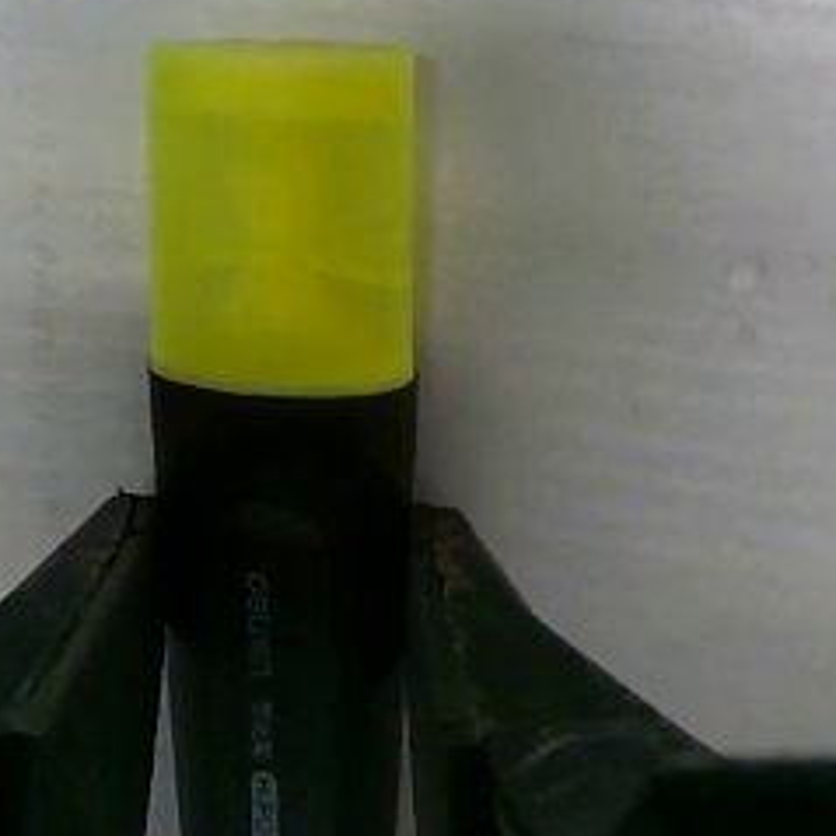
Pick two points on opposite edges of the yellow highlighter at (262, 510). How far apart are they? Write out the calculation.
True size ≈ 2.5 cm
Edges: (159, 510), (407, 510)
Size in the image = 407 - 159 = 248 px
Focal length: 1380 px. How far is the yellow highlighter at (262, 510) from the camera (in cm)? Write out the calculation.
Distance = focal length · true size / size in the image = 1380 · 2.5 / 248 = 13.9 cm
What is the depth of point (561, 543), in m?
0.152
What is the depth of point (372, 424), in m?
0.135
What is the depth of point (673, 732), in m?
0.085
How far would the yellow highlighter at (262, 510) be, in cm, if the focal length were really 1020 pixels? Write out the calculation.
Distance = focal length · true size / size in the image = 1020 · 2.5 / 248 = 10.3 cm
